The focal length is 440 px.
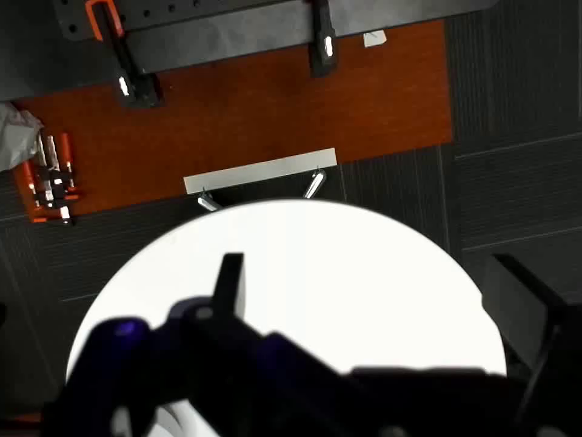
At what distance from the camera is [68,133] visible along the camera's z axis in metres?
1.183

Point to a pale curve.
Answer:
(176, 419)

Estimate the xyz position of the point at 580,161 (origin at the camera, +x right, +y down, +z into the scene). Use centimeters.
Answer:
(83.2, -16.5, 130.2)

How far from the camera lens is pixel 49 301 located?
1304 mm

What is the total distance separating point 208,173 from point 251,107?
21.9cm

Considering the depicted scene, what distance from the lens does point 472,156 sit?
1.279 metres

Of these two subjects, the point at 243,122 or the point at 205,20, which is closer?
the point at 205,20

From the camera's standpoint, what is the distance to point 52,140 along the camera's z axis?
1168 mm

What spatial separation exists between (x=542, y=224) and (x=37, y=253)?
148.6 cm

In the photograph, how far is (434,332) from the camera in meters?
0.596

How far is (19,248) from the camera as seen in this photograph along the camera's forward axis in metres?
1.251

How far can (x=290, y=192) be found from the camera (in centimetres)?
127.5

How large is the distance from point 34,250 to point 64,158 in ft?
0.953

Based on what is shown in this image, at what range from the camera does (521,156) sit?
1.287m

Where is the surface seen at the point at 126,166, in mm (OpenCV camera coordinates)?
(-456, -144, 1222)

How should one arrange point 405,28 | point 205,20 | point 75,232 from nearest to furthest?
point 205,20
point 405,28
point 75,232

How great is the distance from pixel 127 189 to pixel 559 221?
4.179 feet

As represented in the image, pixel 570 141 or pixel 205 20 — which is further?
pixel 570 141
